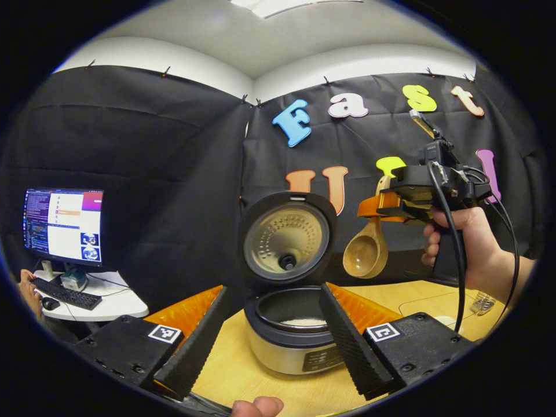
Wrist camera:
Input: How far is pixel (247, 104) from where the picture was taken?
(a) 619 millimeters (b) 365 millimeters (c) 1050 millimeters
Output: c
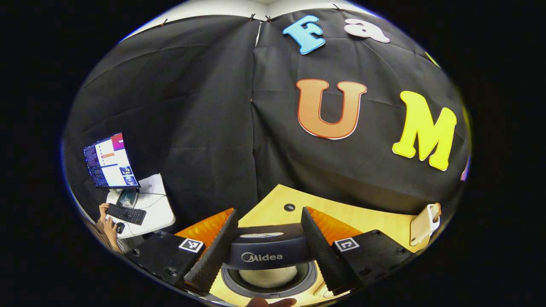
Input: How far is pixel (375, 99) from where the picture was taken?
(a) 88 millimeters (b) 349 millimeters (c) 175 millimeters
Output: b
